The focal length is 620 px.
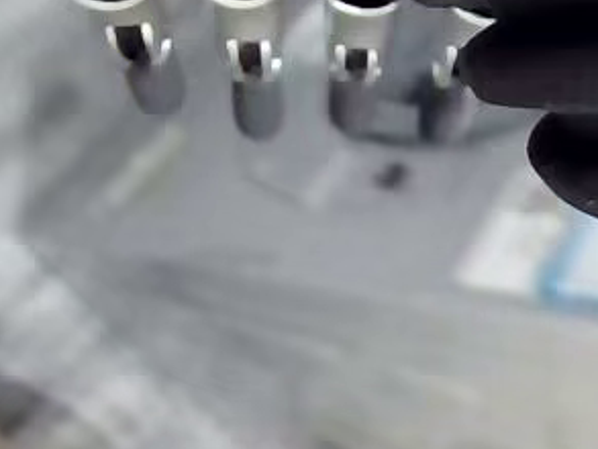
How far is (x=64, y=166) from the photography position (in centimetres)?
64.4

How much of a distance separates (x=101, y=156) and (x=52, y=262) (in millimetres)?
122

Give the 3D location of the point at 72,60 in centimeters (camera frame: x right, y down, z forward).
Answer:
(-23.1, -16.8, 63.9)

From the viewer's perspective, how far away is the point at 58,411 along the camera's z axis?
2.161 ft

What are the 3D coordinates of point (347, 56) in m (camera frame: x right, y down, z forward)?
(0.012, -0.041, 0.150)

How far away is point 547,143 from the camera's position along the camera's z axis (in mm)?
72

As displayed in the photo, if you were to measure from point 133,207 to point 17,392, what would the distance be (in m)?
0.239

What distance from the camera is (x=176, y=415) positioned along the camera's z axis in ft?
2.455

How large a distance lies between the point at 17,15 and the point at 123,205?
0.697 ft

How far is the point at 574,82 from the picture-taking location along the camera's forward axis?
0.203 feet

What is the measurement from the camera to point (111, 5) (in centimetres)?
13.0

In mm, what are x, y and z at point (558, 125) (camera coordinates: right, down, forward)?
(30, -12, 72)

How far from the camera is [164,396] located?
737 millimetres

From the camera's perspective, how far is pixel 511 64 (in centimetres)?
6.8

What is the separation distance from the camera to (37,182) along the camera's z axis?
63.0cm
